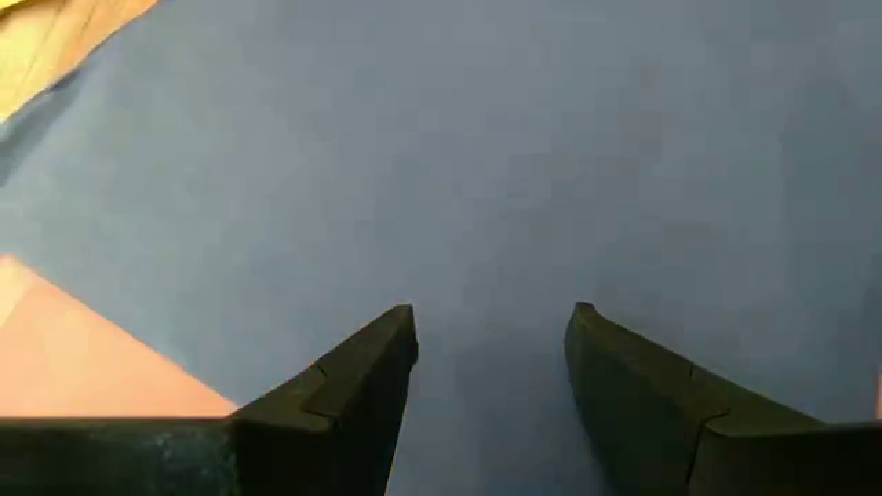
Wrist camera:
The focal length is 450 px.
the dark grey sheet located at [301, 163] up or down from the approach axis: up
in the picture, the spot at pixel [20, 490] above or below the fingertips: below
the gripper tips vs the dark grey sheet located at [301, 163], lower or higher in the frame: lower
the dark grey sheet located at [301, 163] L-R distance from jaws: 6 centimeters left
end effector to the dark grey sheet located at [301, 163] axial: 6 centimeters
